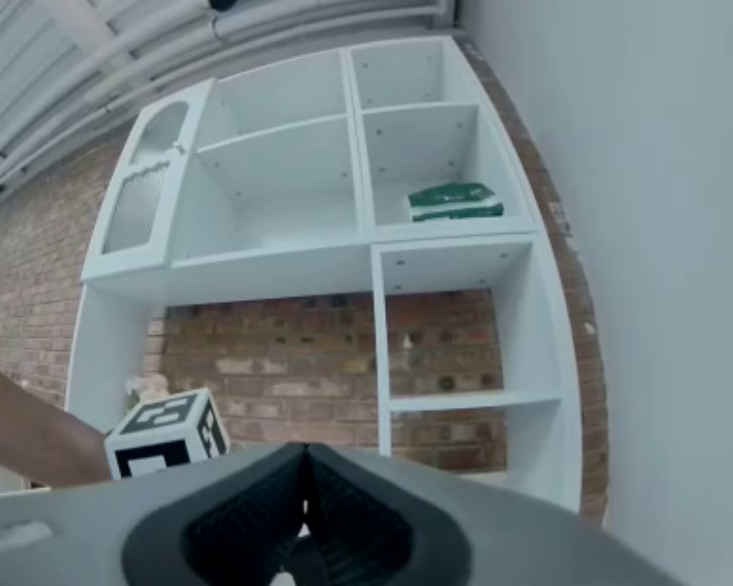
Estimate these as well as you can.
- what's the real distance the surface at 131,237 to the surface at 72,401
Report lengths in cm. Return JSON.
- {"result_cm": 44.1}
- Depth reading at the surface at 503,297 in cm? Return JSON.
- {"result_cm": 60.4}
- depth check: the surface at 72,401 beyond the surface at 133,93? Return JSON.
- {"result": false}
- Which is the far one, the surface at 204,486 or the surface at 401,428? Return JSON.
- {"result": "surface at 401,428"}
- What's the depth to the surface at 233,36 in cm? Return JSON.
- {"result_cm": 108.9}
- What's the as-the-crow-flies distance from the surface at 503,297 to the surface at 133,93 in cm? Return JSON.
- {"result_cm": 216.2}
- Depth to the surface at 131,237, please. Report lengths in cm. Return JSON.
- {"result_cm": 54.1}
